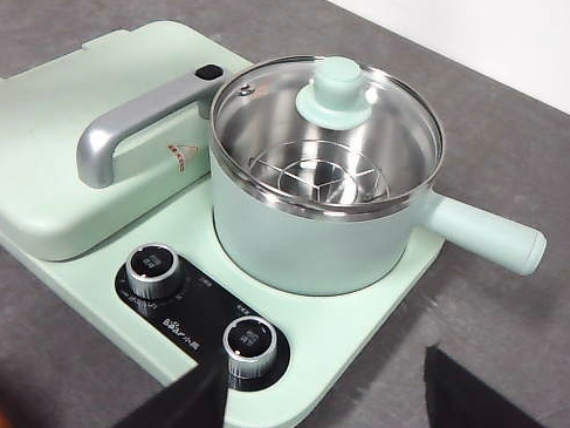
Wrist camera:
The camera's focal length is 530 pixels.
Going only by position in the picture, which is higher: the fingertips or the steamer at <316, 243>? the steamer at <316, 243>
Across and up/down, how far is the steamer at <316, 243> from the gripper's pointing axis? 0.6 centimetres to the left, 4.7 centimetres down
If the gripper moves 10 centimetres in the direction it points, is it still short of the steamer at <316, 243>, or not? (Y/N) Y
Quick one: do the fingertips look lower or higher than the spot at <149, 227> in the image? lower
